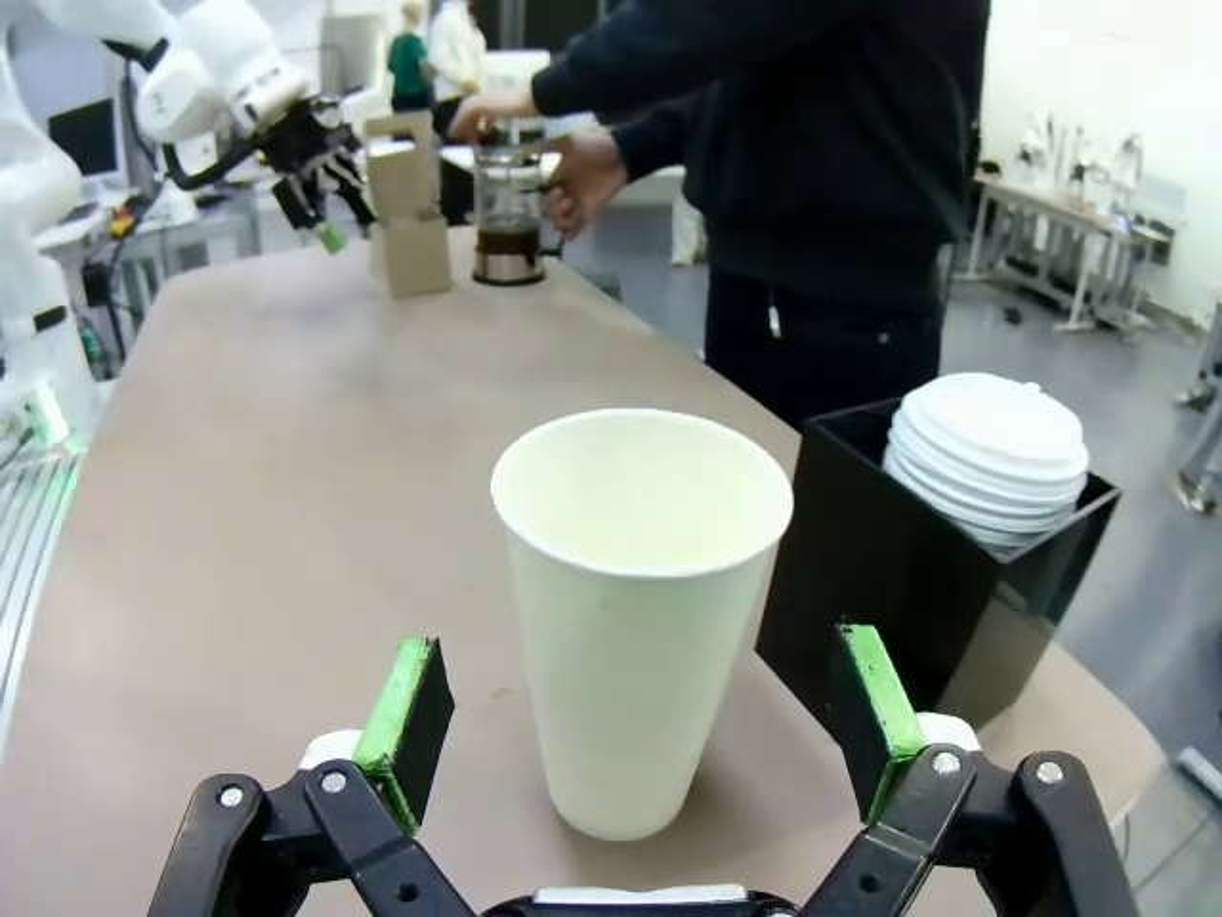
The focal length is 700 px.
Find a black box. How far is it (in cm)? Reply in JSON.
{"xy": [965, 612], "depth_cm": 23.0}
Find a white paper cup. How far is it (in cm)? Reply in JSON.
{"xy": [646, 516], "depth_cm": 25.6}
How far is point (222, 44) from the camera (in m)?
0.562
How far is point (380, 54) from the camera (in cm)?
536.5
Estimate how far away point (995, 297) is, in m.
4.325
